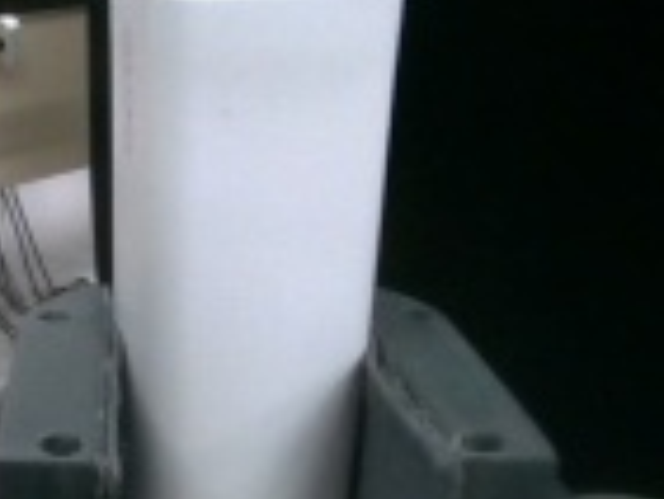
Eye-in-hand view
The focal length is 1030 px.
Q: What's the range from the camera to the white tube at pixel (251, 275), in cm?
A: 8.6 centimeters
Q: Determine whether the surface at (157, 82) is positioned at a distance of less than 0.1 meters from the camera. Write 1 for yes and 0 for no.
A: 1
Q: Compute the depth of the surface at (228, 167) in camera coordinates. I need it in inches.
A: 3.3 inches
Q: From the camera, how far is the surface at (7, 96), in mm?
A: 1528 millimeters
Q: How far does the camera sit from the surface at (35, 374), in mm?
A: 85 millimeters
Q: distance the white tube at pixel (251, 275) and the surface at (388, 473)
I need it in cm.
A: 2.1 centimeters
